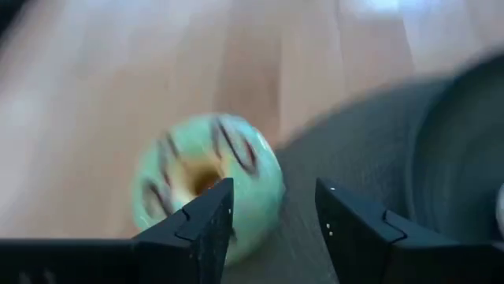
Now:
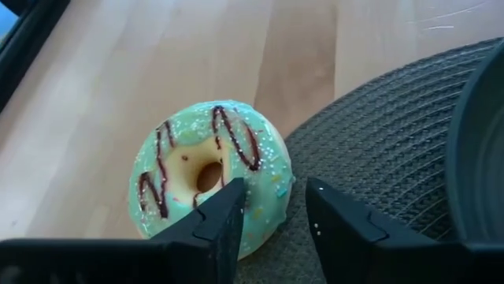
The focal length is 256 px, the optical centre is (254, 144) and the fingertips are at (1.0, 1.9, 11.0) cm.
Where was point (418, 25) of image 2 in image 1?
[346, 63]
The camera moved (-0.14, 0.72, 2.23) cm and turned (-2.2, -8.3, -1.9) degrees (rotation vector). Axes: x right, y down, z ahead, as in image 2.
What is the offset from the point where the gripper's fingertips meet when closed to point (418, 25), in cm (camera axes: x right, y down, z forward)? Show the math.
Same point in image 1: (346, 63)
Lens distortion: small
With the camera's turn undone = (346, 63) rotated by (2.2, 8.3, 1.9) degrees = (395, 50)
Parallax in y = 50 - 25 = 25 px
Pixels from centre = 50 - 144 = -94 px
Depth = (focal length * move down - pixels from centre * move ahead) / parallax = (256 * 0.72 - (-94) * 2.23) / 25 = (184.32 - (-209.62)) / 25 = 393.94 / 25 = 15.8 cm
Right of the camera: about 10.3 cm
Down from the camera: about -7.4 cm
Offset = (right, down, depth) - fingertips = (10.3, -7.4, 15.8) - (1.0, 1.9, 11.0) = (9.3, -9.3, 4.8) cm
Between the fingers? no
